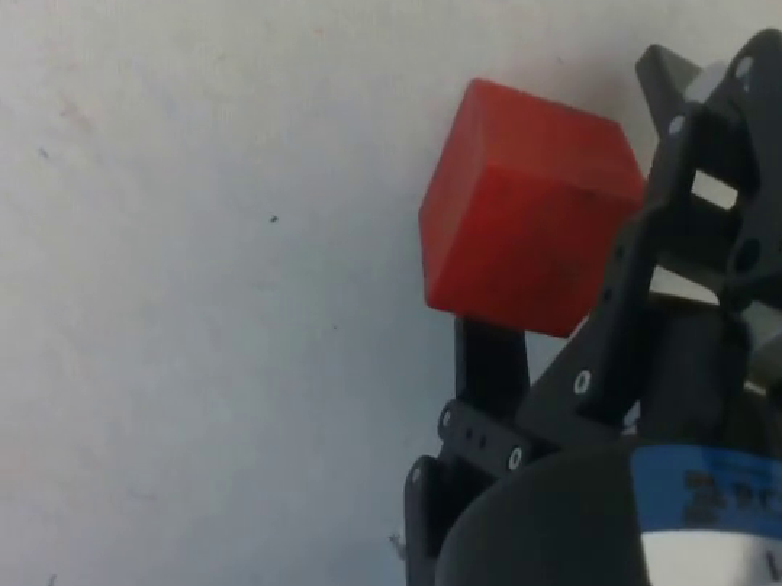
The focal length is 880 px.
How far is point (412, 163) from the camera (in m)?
0.273
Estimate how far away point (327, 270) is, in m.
0.296
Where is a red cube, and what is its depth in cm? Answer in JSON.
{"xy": [537, 183], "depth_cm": 22.2}
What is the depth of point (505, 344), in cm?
24.9
